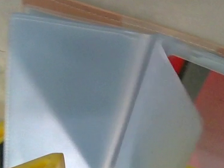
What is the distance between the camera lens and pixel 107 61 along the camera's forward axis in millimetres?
103

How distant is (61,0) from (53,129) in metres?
0.069

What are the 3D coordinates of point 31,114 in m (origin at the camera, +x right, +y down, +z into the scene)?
(-0.042, 0.016, 0.119)

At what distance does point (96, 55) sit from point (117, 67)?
0.010 meters

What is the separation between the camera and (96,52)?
0.101m

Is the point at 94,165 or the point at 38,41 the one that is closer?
the point at 38,41

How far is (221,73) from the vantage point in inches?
3.86

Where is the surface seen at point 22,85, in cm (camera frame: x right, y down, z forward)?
(-4.5, 0.1, 11.4)

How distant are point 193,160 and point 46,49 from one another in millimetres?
86

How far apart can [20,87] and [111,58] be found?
0.160 feet

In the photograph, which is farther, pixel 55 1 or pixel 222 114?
pixel 55 1

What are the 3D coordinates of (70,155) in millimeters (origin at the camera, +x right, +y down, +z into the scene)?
(-22, 38, 123)

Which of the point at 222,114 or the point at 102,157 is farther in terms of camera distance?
the point at 102,157

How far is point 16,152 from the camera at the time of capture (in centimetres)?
12.5

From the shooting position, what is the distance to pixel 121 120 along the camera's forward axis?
0.113 meters

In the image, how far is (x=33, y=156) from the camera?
12.6cm

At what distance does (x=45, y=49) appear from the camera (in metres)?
0.104

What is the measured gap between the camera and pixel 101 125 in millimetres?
115

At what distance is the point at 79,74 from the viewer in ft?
0.346

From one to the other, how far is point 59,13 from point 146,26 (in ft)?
0.162
